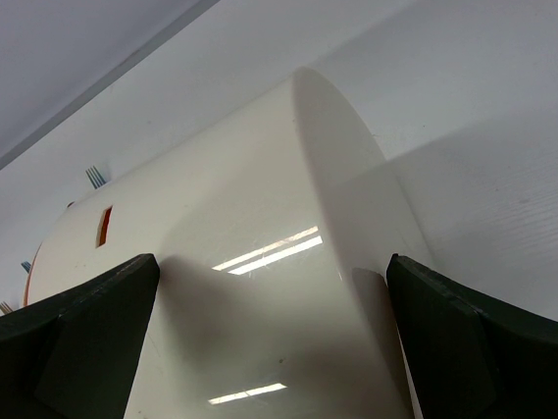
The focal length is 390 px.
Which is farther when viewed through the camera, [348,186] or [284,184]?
[348,186]

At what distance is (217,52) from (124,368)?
41.8 cm

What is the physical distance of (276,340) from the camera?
0.413 feet

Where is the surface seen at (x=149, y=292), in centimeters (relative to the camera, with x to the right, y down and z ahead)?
(-4.7, 3.0, 13.8)

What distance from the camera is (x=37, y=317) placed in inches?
3.24

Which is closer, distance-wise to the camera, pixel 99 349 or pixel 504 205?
pixel 99 349

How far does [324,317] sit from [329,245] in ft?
0.073

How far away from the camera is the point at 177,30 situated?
49.3 centimetres

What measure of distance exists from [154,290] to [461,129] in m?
0.293

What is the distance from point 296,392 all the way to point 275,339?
0.019 m

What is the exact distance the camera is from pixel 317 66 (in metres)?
0.398

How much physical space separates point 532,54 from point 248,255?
312 millimetres

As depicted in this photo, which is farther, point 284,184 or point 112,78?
point 112,78

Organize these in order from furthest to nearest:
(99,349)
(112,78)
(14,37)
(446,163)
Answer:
(112,78) > (14,37) > (446,163) > (99,349)

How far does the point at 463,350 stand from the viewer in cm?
8.9

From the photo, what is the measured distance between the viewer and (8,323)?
7.9 centimetres

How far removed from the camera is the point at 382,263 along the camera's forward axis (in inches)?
6.12

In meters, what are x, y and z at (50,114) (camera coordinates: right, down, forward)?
(-0.369, -0.154, 0.611)

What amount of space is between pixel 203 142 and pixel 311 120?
5.0 centimetres

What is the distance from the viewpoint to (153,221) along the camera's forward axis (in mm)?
156

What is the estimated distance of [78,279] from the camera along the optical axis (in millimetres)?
173

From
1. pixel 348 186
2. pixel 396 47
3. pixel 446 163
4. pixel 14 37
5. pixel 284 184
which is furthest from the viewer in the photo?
pixel 14 37

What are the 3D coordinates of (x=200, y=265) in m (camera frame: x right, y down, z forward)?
(-0.028, 0.020, 0.139)
